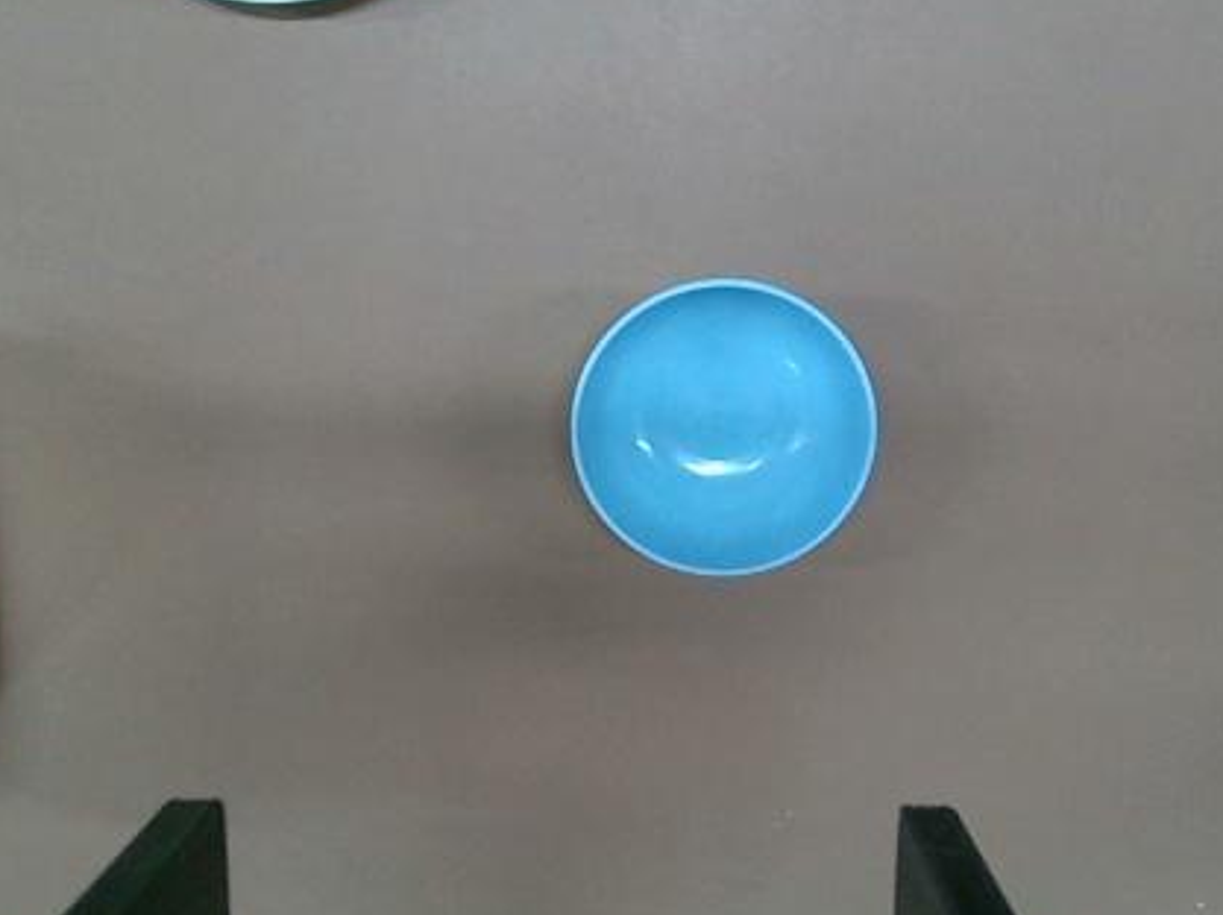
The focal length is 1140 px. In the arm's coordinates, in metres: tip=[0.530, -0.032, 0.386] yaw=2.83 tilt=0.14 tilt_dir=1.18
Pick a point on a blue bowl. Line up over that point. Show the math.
Blue bowl: pixel (728, 426)
Where the gripper would land: (626, 347)
Offset right in the picture ≈ 0.049 m
Offset up in the picture ≈ -0.041 m
Picture right, in the arm's axes = (cos(yaw), sin(yaw)) = (cos(2.83), sin(2.83)) = (-0.952, 0.307)
Picture up, in the arm's axes = (-sin(yaw), cos(yaw)) = (-0.307, -0.952)
Move = offset right × picture right + offset up × picture up = 0.049 × (-0.952, 0.307) + (-0.041) × (-0.307, -0.952) = (-0.034, 0.054) m
Target = tip + move = (0.530, -0.032) + (-0.034, 0.054) = (0.496, 0.022) m
Length of the move = √((-0.034)² + 0.054²) = 0.064 m
Already lined up (within 0.02 m)? 0.064 ≥ 0.02, so no
